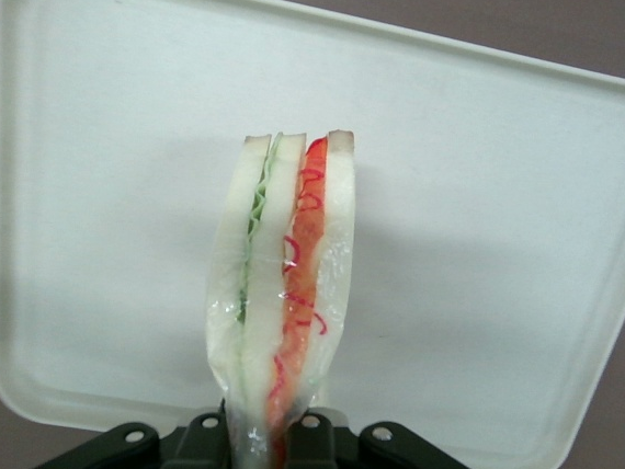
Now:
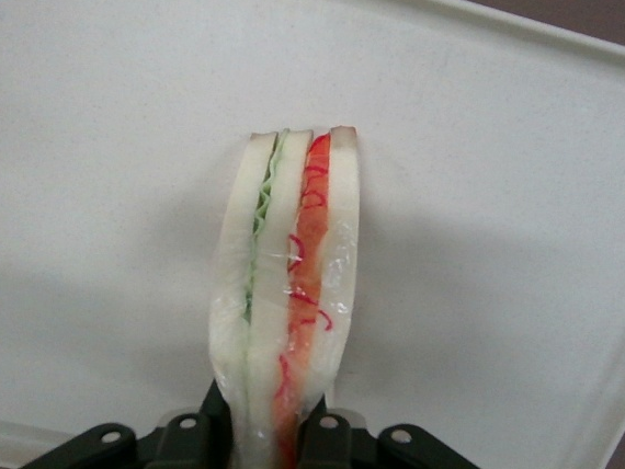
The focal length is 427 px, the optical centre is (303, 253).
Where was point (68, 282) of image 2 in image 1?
[146, 276]
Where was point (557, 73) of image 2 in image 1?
[530, 90]
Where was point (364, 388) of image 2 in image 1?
[390, 351]
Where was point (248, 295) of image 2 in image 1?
moved
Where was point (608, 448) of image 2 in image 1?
[590, 391]
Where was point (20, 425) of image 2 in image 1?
[104, 400]
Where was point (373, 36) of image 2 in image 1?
[386, 68]
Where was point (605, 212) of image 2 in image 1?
[575, 196]
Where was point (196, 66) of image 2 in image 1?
[249, 97]
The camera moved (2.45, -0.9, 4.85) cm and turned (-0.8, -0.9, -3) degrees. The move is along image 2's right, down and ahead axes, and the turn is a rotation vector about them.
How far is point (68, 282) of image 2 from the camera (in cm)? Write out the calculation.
In image 1: (146, 276)
Lens distortion: small
Corrected for the turn = (146, 276) rotated by (0.8, 0.9, 3) degrees = (153, 262)
Parallax in x = 153 - 68 = 85 px
Pixels from centre = 153 - 303 = -150 px
Depth = (focal length * move right - pixels from centre * move ahead) / parallax = (427 * 2.45 - (-150) * 4.85) / 85 = (1046.15 - (-727.5)) / 85 = 1773.65 / 85 = 20.9 cm
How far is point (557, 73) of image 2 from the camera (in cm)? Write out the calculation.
In image 1: (530, 90)
Lens distortion: small
Corrected for the turn = (530, 90) rotated by (0.8, 0.9, 3) degrees = (548, 94)
Parallax in y = 94 - 73 = 21 px
Pixels from centre = 94 - 253 = -159 px
Depth = (focal length * move down - pixels from centre * move ahead) / parallax = (427 * (-0.9) - (-159) * 4.85) / 21 = (-384.3 - (-771.15)) / 21 = 386.85 / 21 = 18.4 cm
